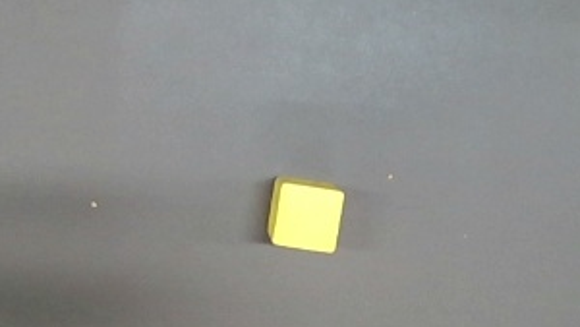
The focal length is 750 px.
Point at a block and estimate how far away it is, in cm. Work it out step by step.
Pixel: (308, 213)
Opposite edges: (267, 209), (340, 221)
Apparent span = √((340 − 267)² + (221 − 209)²) = 74 px
Actual span ≈ 5.7 cm
Depth = focal length × actual span ÷ apparent span = 750 × 5.7 ÷ 74 = 57.8 cm
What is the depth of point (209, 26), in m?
0.608
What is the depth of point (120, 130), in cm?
61.9
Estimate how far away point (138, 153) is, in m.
0.621
